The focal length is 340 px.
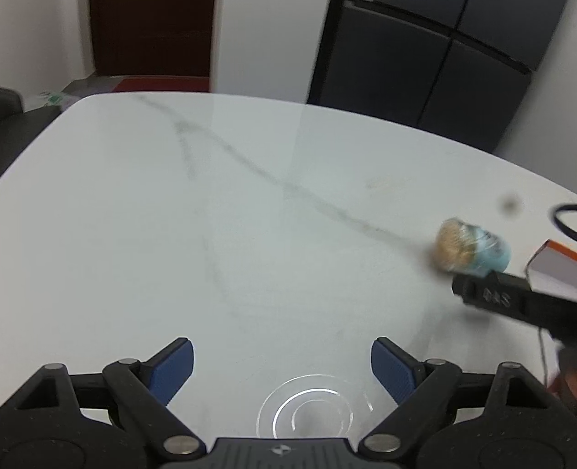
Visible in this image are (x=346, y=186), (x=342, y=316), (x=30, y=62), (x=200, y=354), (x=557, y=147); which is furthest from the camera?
(x=30, y=62)

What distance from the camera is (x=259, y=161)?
361 millimetres

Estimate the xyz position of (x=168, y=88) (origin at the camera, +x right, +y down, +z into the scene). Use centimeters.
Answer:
(-71.7, -89.4, 184.2)

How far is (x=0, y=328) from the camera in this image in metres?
0.189

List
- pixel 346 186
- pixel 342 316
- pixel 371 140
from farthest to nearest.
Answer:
pixel 371 140 → pixel 346 186 → pixel 342 316

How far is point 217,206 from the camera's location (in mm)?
306

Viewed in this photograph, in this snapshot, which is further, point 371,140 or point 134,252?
point 371,140

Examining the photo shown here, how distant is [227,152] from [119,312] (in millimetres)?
210

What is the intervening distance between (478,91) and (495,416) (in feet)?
4.611

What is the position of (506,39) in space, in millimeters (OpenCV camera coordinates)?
(815, -760, 936)

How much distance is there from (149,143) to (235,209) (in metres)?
0.145

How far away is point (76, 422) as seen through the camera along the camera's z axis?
56 millimetres

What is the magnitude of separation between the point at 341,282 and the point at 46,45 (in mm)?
2138

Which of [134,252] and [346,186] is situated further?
[346,186]

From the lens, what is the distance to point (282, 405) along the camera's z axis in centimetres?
20.0

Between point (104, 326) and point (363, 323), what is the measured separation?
194 millimetres

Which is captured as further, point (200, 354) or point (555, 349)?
point (555, 349)

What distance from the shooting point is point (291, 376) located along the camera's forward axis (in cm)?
21.5

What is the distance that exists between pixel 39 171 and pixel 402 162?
0.437 meters

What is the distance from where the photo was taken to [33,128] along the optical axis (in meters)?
0.783

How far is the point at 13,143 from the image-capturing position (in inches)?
28.75

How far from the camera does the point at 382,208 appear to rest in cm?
34.4

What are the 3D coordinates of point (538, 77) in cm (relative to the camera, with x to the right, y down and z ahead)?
(103.9, -68.9, 102.9)
